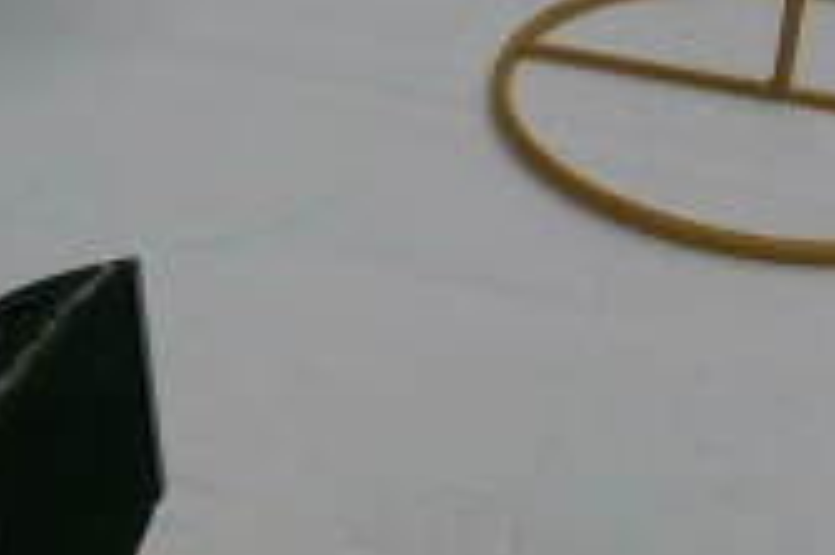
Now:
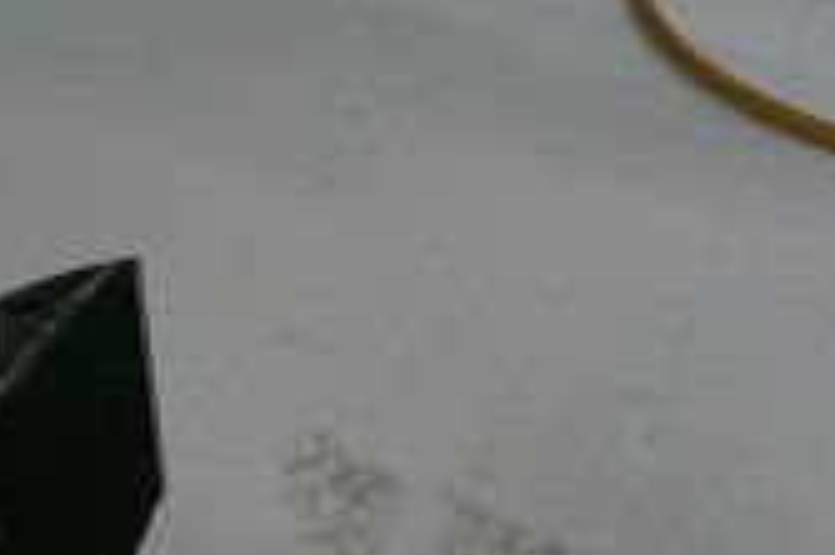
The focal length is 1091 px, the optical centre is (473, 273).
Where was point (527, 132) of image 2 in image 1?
[395, 251]
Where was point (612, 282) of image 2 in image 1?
[477, 393]
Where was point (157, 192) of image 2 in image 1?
hidden
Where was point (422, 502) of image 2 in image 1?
out of view
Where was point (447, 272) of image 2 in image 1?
[318, 397]
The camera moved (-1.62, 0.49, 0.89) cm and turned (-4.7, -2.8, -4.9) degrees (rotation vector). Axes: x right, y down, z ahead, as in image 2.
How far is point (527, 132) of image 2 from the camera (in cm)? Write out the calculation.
Same point in image 1: (395, 251)
Lens distortion: small
Without the rotation = (395, 251) rotated by (4.7, 2.8, 4.9) degrees = (454, 157)
Disparity in x = 454 - 527 = -73 px
Pixels from centre = 454 - 473 = -19 px
Depth = (focal length * move right - pixels from centre * move ahead) / disparity = (1091 * (-1.62) - (-19) * 0.89) / (-73) = (-1767.42 - (-16.91)) / (-73) = -1750.51 / (-73) = 24.0 cm
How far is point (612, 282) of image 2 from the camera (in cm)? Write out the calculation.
Same point in image 1: (477, 393)
Lens distortion: small
Without the rotation = (477, 393) rotated by (4.7, 2.8, 4.9) degrees = (524, 305)
Disparity in x = 524 - 612 = -88 px
Pixels from centre = 524 - 473 = 51 px
Depth = (focal length * move right - pixels from centre * move ahead) / disparity = (1091 * (-1.62) - 51 * 0.89) / (-88) = (-1767.42 - 45.39) / (-88) = -1812.81 / (-88) = 20.6 cm
